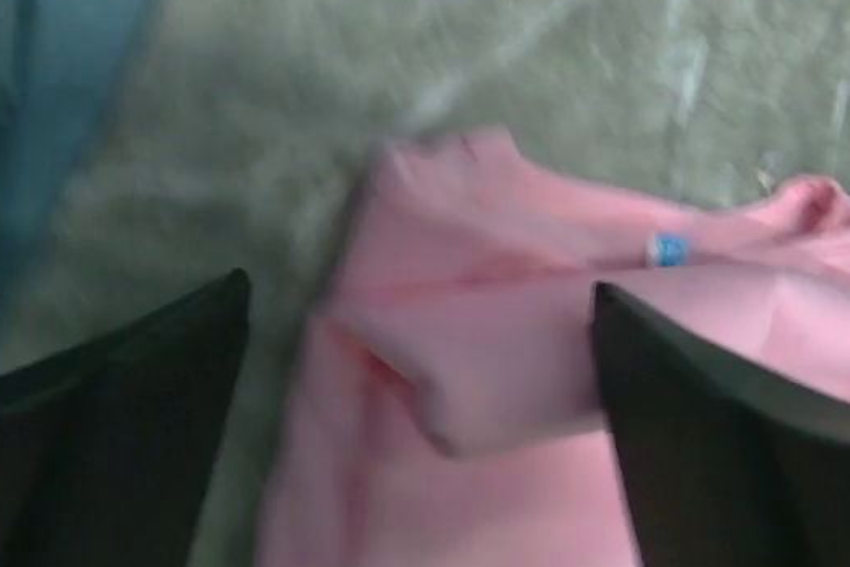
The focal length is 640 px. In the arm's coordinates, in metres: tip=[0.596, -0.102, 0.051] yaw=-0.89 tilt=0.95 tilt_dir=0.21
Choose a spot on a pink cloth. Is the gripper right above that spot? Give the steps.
Pink cloth: pixel (448, 473)
Going straight down, the gripper lands at: (415, 292)
Offset right in the image ≈ 0.011 m
Offset up in the image ≈ -0.048 m
Image right, in the arm's axes = (cos(yaw), sin(yaw)) = (cos(-0.89), sin(-0.89)) = (0.629, -0.777)
Image up, in the arm's axes = (-sin(yaw), cos(yaw)) = (0.777, 0.629)
Move = offset right * image right + offset up * image up = 0.011 * (0.629, -0.777) + (-0.048) * (0.777, 0.629) = (-0.030, -0.039) m
Target = tip + move = (0.596, -0.102) + (-0.030, -0.039) = (0.566, -0.141) m
Distance to move = sqrt((-0.030)^2 + (-0.039)^2) = 0.049 m
Lined up (within 0.02 m)? 0.049 >= 0.02, so no
